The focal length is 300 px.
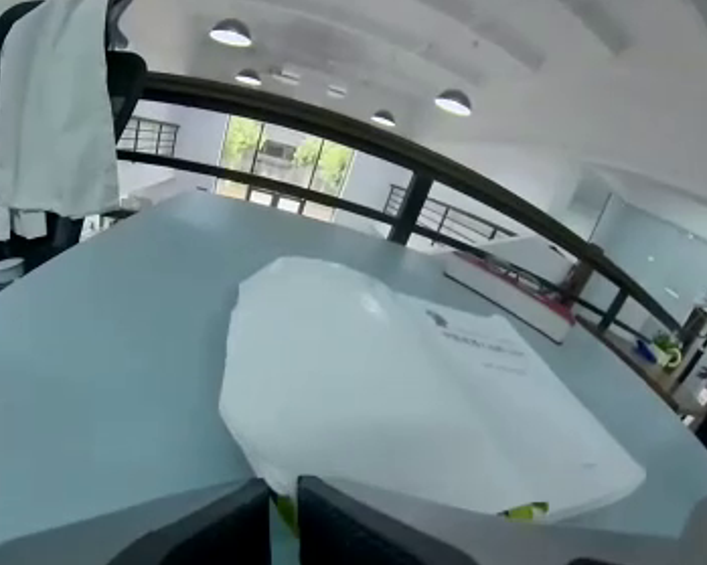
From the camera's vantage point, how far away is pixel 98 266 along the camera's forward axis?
0.725ft

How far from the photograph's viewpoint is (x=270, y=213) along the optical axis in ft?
2.12

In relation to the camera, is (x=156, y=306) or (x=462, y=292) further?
(x=462, y=292)

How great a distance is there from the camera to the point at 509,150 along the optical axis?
15.814 ft

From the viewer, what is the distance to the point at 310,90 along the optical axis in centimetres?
562.9

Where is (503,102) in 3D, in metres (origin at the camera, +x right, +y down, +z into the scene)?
(2.613, -3.085, 4.882)

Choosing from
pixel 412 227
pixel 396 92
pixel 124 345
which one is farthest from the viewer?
pixel 396 92

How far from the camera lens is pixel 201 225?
0.42 metres

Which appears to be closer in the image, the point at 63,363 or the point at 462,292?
the point at 63,363

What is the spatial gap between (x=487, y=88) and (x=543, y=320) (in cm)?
613.6

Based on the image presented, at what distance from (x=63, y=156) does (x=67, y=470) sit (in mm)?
585

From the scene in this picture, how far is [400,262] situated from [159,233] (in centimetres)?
44.3

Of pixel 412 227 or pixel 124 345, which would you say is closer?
pixel 124 345

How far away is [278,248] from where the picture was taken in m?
0.44

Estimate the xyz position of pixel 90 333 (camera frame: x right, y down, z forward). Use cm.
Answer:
(-16.9, 2.8, 14.9)

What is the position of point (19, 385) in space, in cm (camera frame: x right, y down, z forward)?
(-16.9, 4.7, 9.1)

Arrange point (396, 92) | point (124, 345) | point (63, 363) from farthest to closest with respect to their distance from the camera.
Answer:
1. point (396, 92)
2. point (124, 345)
3. point (63, 363)

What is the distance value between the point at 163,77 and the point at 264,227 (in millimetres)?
543

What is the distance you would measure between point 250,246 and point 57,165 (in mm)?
409

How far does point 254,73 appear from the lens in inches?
202.25

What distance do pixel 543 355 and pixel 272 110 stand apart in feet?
2.64

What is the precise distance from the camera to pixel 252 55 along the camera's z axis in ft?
16.01

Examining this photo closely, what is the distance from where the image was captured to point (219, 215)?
50.4cm
